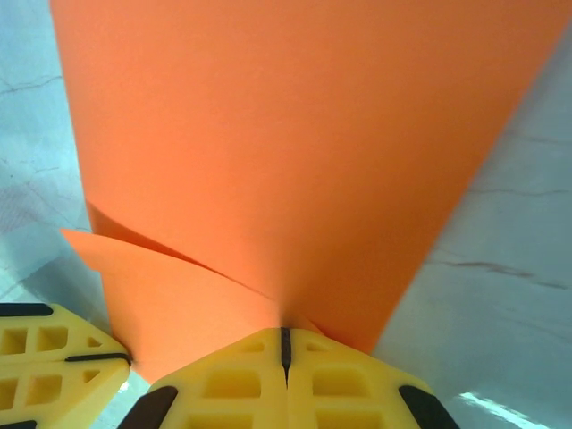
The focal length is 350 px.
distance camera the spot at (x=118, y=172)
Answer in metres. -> Around 0.104 metres.
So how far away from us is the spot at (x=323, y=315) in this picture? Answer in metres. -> 0.084 metres, roughly.
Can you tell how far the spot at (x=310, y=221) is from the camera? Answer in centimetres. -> 7.5 centimetres or so.
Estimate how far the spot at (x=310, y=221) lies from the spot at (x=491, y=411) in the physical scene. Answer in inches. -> 2.1 inches or so.
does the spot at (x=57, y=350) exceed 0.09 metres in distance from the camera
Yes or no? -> Yes
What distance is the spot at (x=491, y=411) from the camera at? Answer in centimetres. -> Its depth is about 7.1 centimetres.
